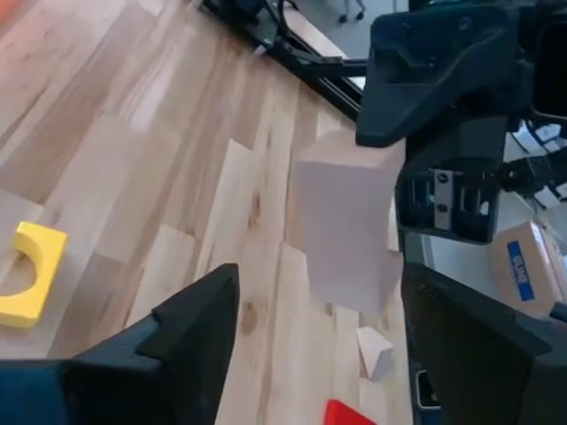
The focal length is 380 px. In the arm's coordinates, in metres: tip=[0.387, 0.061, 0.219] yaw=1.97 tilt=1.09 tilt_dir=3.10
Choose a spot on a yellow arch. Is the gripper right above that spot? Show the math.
Yellow arch: at (46, 273)
Spot straight below the gripper: (95, 387)
Error right in the picture ≈ -0.054 m
Error up in the picture ≈ 0.060 m
Picture right, in the arm's axes = (cos(yaw), sin(yaw)) = (cos(1.97), sin(1.97)) = (-0.389, 0.921)
Picture up, in the arm's axes = (-sin(yaw), cos(yaw)) = (-0.921, -0.389)
Move = error right × picture right + error up × picture up = -0.054 × (-0.389, 0.921) + 0.060 × (-0.921, -0.389) = (-0.034, -0.073) m
Target = tip + move = (0.387, 0.061) + (-0.034, -0.073) = (0.353, -0.012) m
Length of the move = √((-0.034)² + (-0.073)²) = 0.081 m
Lined up (within 0.02 m)? 0.081 ≥ 0.02, so no
